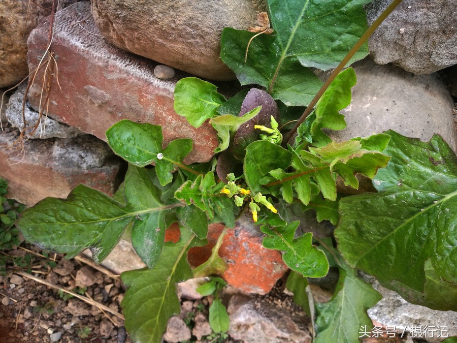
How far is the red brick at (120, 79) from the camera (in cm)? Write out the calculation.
Edges: (45, 19), (206, 162)
Physical size: about 14.4 cm
Size in pixels = sqrt((206 - 45)^2 + (162 - 19)^2) = 215 px
Focal length: about 370 px
Depth = focal length * physical size / size in pixels = 370 * 14.4 / 215 = 24.8 cm
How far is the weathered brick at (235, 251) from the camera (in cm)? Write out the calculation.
Edges: (209, 225), (278, 280)
Physical size: about 7.3 cm
Size in pixels = sqrt((278 - 209)^2 + (280 - 225)^2) = 88 px
Depth = focal length * physical size / size in pixels = 370 * 7.3 / 88 = 30.7 cm
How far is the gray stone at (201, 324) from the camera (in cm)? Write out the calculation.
Edges: (197, 313), (209, 334)
Physical size: about 2.3 cm
Size in pixels = sqrt((209 - 197)^2 + (334 - 313)^2) = 24 px
Depth = focal length * physical size / size in pixels = 370 * 2.3 / 24 = 35.5 cm
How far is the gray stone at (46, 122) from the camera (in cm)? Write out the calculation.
Edges: (18, 87), (76, 136)
Physical size: about 5.9 cm
Size in pixels = sqrt((76 - 18)^2 + (136 - 87)^2) = 76 px
Depth = focal length * physical size / size in pixels = 370 * 5.9 / 76 = 28.7 cm
